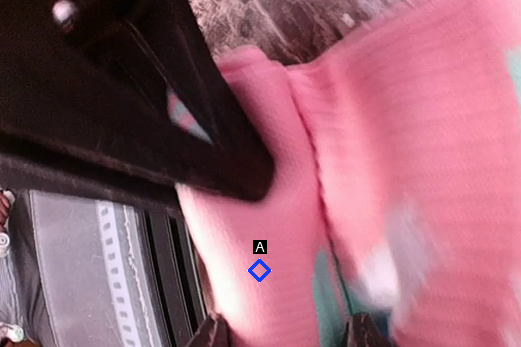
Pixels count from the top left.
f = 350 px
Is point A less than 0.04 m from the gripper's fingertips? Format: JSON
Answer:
{"value": true}
